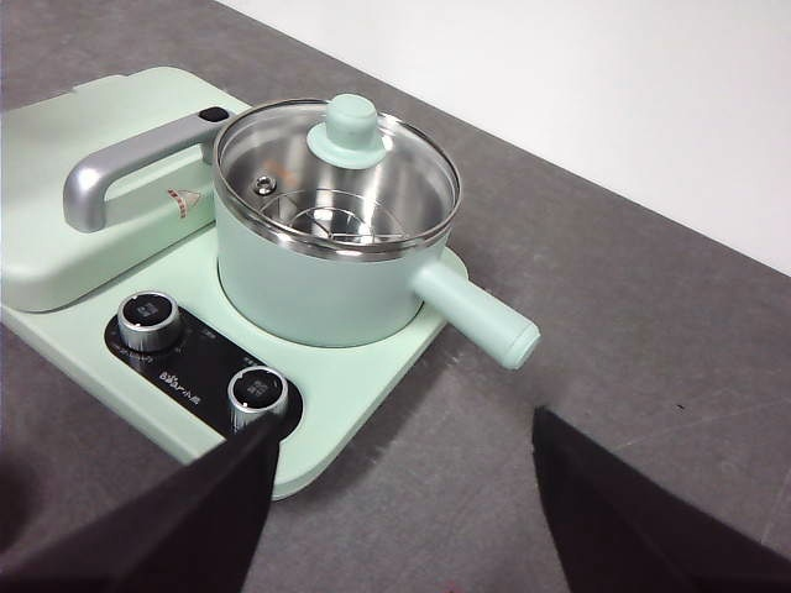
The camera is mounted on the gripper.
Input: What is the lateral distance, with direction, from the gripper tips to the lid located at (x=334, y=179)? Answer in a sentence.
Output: The horizontal offset in the image from the tool tip to the lid located at (x=334, y=179) is 1.9 inches left.
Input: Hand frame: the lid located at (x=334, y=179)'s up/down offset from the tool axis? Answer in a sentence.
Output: In the wrist view, the vertical jog that puts the tool tip in line with the lid located at (x=334, y=179) is 0.4 inches up.
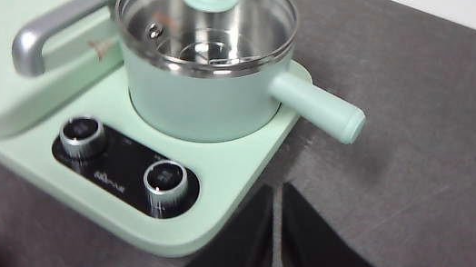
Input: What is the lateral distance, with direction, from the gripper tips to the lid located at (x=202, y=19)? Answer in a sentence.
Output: The horizontal offset in the image from the tool tip to the lid located at (x=202, y=19) is 2.6 inches left.
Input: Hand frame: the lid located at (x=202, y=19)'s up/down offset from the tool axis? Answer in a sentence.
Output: In the wrist view, the vertical jog that puts the tool tip in line with the lid located at (x=202, y=19) is 0.3 inches up.
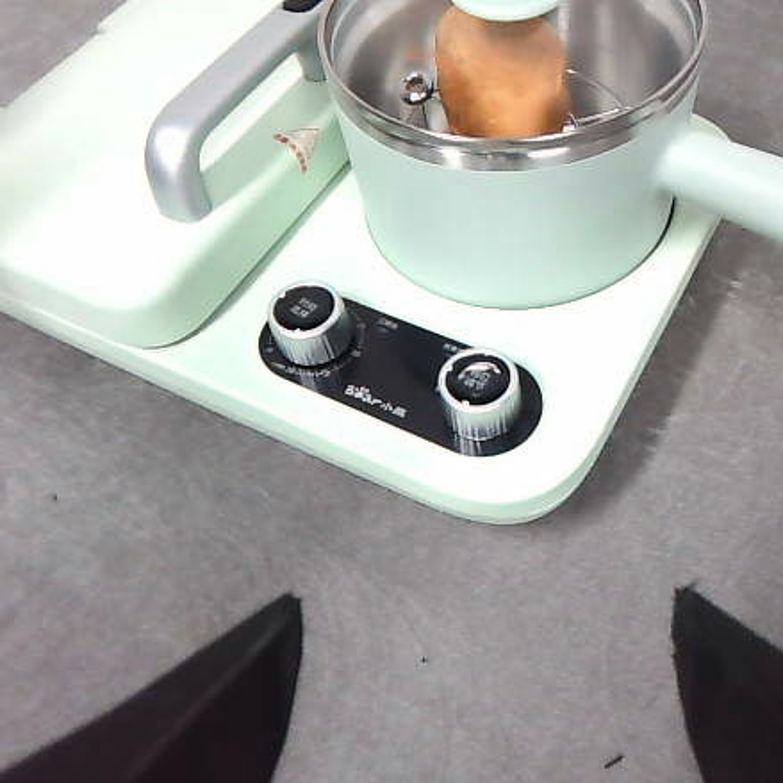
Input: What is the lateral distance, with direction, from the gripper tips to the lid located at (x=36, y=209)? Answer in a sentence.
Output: The horizontal offset in the image from the tool tip to the lid located at (x=36, y=209) is 8.1 inches left.
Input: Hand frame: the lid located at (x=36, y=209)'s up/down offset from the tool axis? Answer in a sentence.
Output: In the wrist view, the vertical jog that puts the tool tip in line with the lid located at (x=36, y=209) is 1.2 inches up.
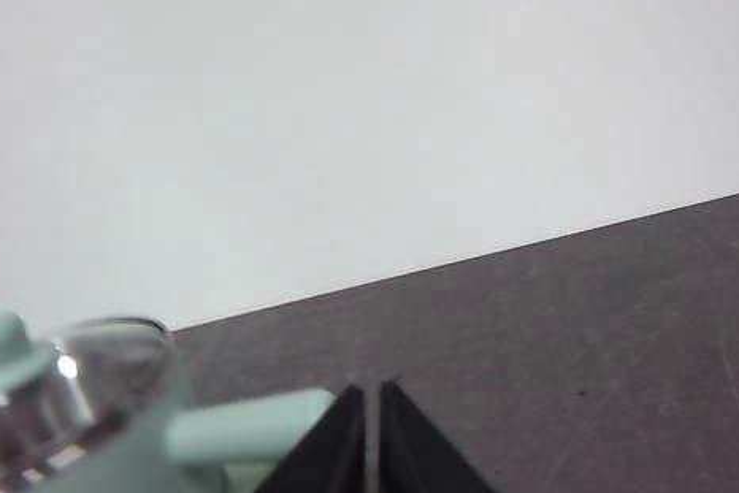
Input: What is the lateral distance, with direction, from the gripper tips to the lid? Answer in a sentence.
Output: The horizontal offset in the image from the tool tip to the lid is 6.4 inches left.
